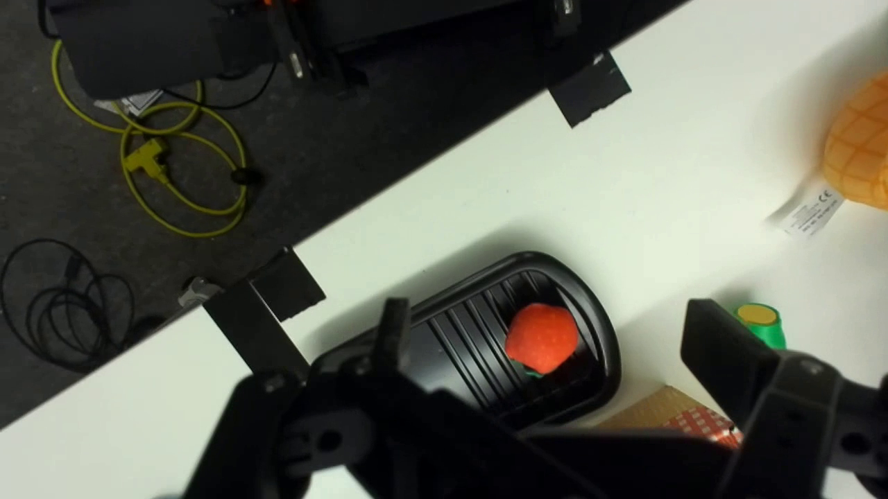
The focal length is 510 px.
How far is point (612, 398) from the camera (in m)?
0.444
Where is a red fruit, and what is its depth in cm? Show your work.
Location: (544, 333)
Edge pixels: (512, 320), (572, 351)
Apparent size = √((572 − 512)² + (351 − 320)²) = 68 px
Real size ≈ 5.1 cm
Distance = focal length × real size / apparent size = 510 × 5.1 / 68 = 38.2 cm
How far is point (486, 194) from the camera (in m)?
0.399
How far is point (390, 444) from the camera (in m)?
0.097
